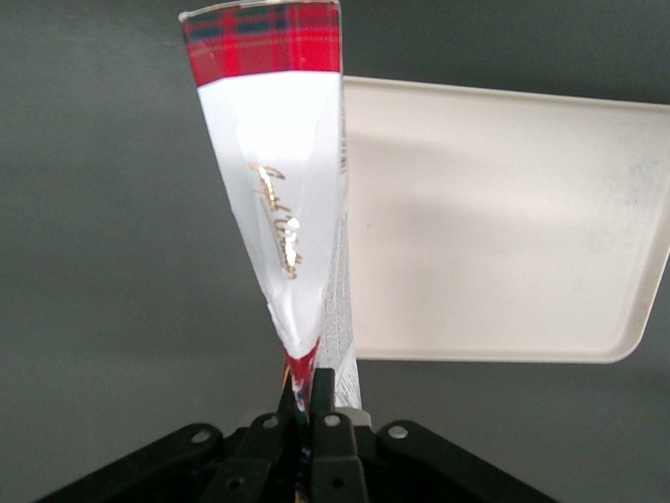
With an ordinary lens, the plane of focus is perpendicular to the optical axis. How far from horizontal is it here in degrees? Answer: 17
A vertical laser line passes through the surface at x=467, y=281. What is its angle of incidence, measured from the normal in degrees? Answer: 1
